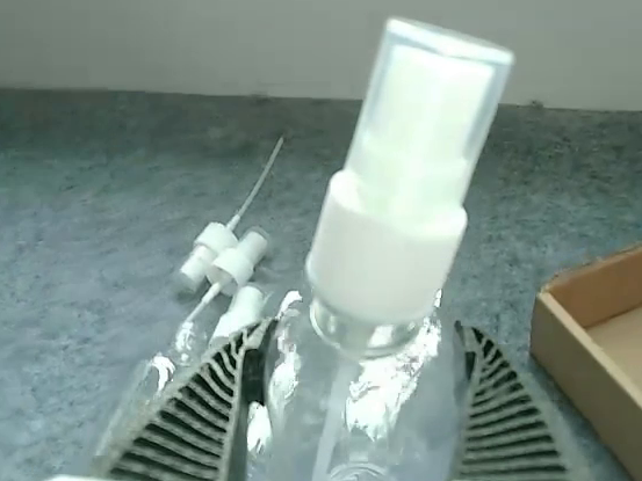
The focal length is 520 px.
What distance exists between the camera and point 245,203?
0.374 meters

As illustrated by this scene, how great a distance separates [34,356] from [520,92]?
1.254 feet

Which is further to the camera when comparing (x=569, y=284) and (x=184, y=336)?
(x=184, y=336)

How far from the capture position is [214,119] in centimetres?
47.2

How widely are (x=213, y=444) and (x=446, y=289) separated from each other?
222 millimetres

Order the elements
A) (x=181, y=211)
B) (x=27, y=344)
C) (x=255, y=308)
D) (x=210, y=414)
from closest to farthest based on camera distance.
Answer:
(x=210, y=414)
(x=255, y=308)
(x=27, y=344)
(x=181, y=211)

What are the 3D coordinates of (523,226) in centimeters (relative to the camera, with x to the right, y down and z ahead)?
(12.4, -0.9, 31.6)

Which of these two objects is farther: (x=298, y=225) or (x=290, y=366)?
(x=298, y=225)

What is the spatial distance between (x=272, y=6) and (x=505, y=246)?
27.7 centimetres

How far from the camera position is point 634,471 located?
0.196 meters

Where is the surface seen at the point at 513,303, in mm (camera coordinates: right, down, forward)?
(102, 33, 275)

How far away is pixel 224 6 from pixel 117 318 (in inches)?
11.07

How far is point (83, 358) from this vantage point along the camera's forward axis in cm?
29.2

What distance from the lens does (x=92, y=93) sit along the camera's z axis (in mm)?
552

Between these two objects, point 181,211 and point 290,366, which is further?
point 181,211

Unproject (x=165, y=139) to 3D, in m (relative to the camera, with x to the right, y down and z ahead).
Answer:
(-0.134, -0.087, 0.459)

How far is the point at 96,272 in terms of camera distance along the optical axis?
13.50 inches

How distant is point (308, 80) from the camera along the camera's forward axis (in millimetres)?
468

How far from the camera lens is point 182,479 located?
7.5 centimetres

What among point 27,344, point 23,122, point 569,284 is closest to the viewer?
point 569,284

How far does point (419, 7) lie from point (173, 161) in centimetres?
22.8

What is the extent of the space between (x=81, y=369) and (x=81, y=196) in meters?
0.170

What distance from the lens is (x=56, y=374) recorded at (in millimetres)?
286
